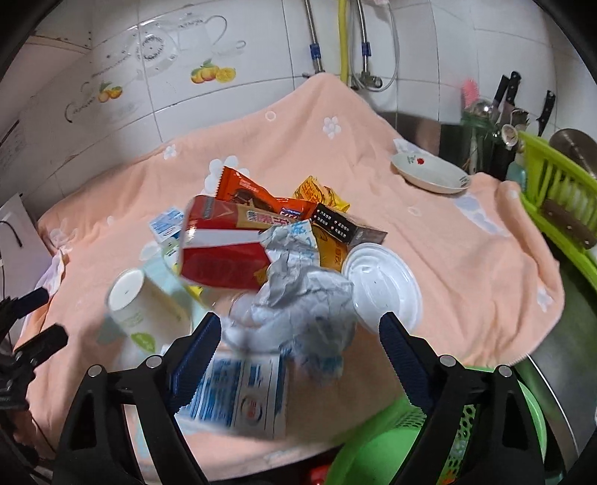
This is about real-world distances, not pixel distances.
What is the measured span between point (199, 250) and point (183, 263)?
0.016 m

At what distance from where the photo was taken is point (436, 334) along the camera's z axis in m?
0.181

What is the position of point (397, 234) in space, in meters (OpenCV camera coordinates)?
(0.135, -0.027, 0.290)

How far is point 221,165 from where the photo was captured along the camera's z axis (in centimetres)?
45.9

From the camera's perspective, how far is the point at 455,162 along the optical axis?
0.456 m

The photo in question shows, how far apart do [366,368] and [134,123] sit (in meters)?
0.602

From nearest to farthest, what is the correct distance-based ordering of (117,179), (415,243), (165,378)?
(165,378), (415,243), (117,179)

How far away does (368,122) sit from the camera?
0.431m

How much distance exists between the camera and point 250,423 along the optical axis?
0.117m

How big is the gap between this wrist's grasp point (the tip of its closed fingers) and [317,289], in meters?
0.036

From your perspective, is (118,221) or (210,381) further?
(118,221)

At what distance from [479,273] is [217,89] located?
1.884ft

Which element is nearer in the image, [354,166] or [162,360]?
[162,360]

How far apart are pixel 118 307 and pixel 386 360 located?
235 mm

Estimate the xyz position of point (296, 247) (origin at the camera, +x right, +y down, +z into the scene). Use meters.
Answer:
(0.000, -0.004, 0.154)

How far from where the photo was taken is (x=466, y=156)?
427mm

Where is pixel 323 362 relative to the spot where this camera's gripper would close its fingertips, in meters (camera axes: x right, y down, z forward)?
(0.018, 0.044, 0.027)

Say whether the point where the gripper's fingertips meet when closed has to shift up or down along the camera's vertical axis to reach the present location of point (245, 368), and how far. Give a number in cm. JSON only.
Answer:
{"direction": "down", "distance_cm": 4.6}

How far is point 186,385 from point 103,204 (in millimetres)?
563

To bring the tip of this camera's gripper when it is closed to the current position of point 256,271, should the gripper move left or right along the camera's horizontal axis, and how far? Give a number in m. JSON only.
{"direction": "left", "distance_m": 0.031}

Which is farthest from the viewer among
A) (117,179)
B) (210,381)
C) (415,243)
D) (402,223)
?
(117,179)

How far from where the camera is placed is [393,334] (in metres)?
0.093

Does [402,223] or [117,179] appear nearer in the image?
[402,223]

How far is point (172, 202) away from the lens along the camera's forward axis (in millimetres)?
443

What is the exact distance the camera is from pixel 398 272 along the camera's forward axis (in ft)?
0.697

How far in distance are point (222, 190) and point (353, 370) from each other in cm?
20.9

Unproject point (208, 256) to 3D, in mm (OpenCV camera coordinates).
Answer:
(-62, 2, 152)
